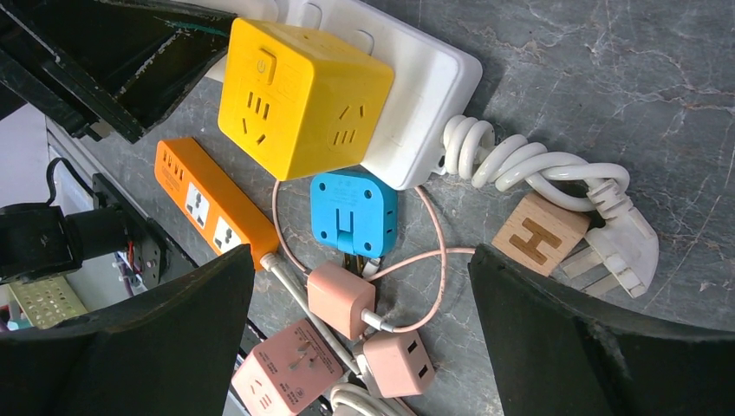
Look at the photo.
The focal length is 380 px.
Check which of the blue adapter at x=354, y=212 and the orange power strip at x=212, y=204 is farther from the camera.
The farther one is the orange power strip.
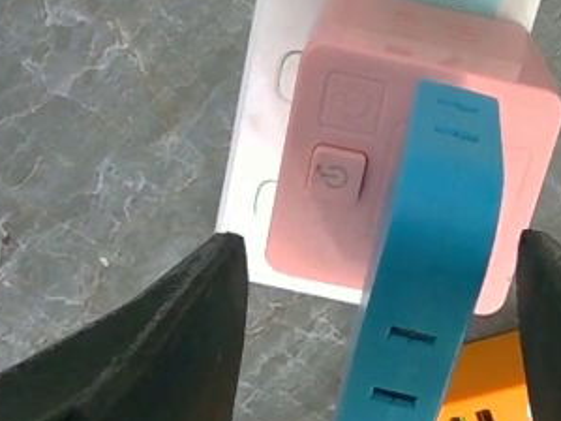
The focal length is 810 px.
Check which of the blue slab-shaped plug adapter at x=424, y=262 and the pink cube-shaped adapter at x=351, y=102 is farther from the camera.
The farther one is the pink cube-shaped adapter.
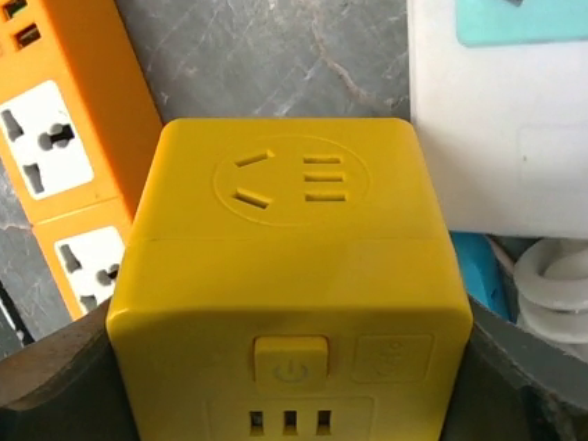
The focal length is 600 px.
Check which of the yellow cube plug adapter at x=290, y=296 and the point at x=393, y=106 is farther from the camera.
The farther one is the point at x=393, y=106.
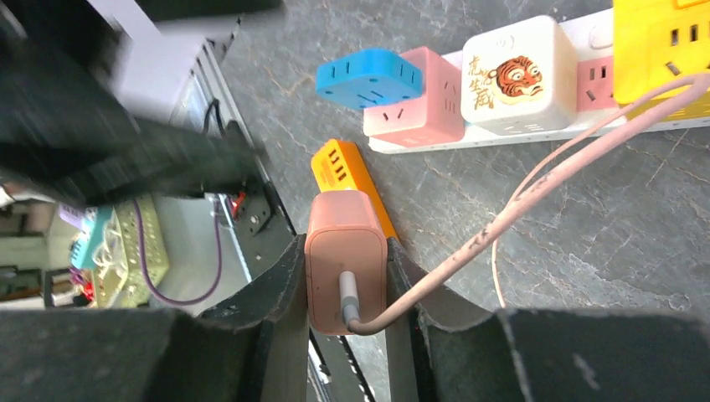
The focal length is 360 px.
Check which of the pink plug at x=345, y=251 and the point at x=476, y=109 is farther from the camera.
The farther one is the point at x=476, y=109.
